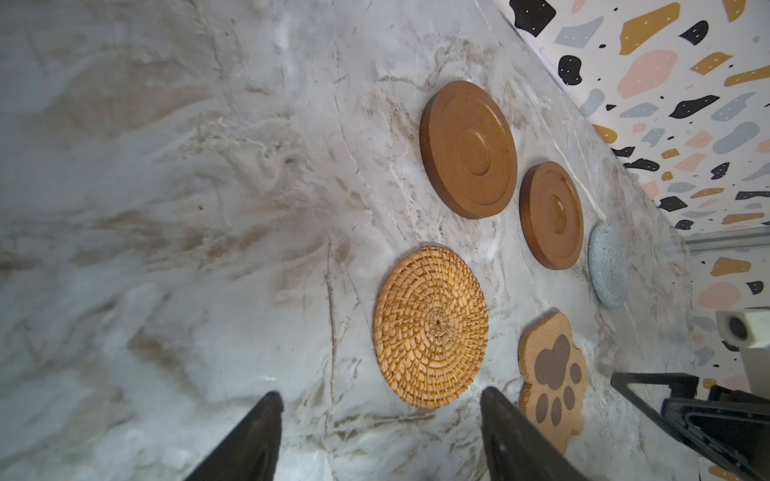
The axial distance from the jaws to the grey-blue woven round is 24 centimeters.
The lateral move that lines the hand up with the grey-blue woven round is 30 centimeters to the right.
